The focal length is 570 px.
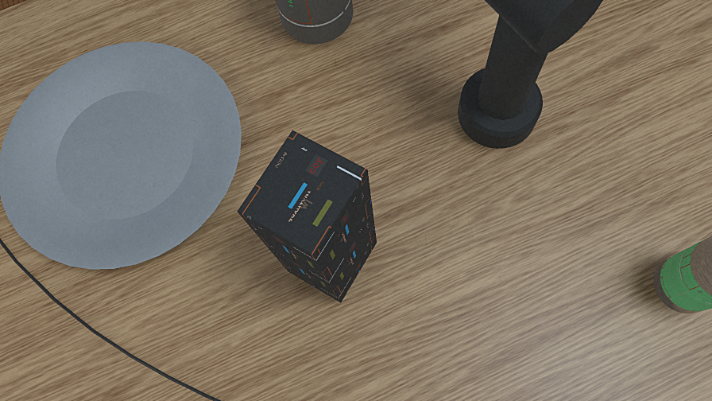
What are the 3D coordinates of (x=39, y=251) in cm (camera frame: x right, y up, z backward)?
(-31.7, -5.1, -57.1)

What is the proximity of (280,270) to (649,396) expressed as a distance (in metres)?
0.356

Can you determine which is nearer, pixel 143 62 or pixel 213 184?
pixel 213 184

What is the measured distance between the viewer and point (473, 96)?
575mm

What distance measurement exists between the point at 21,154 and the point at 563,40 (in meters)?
0.553

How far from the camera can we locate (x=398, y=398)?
1.701 feet

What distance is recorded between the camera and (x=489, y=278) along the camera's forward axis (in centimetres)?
54.9

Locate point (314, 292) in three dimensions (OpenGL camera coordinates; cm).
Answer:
(-4.1, -8.9, -55.6)

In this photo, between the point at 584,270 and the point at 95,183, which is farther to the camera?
the point at 95,183

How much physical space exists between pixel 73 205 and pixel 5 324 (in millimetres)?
132

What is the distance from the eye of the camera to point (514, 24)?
1.374 feet

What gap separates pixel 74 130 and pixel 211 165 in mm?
168

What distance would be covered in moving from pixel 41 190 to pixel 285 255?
317 millimetres

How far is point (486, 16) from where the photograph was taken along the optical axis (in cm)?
64.6

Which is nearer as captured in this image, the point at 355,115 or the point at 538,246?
the point at 538,246

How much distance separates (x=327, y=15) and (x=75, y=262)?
35.9 centimetres

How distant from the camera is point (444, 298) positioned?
545 millimetres

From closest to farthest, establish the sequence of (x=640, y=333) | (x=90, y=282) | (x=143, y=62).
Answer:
1. (x=640, y=333)
2. (x=90, y=282)
3. (x=143, y=62)

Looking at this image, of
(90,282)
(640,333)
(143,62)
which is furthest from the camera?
(143,62)

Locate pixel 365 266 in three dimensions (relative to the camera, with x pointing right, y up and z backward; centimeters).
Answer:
(1.0, -6.5, -56.0)

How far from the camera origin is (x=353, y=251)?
47.9 cm

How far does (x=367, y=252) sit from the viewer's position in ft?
1.792

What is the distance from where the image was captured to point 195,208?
1.899ft
